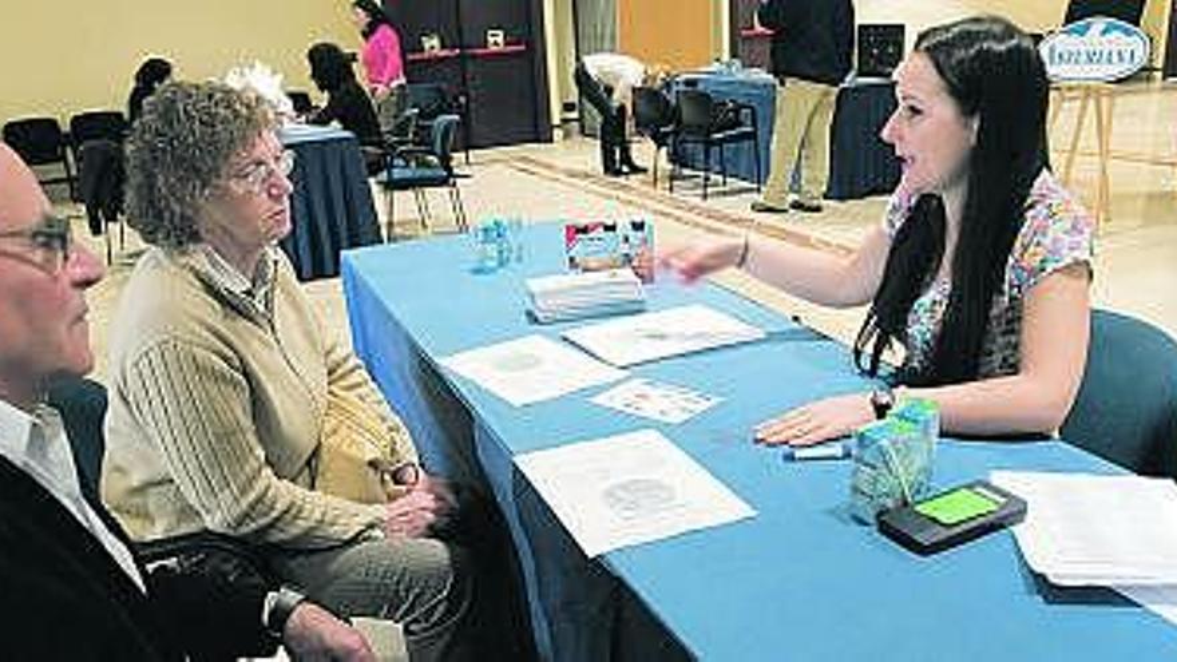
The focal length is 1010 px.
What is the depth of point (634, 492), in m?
1.359
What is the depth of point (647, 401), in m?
1.671
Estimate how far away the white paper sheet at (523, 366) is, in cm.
185.7
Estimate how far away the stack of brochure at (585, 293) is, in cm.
218.9
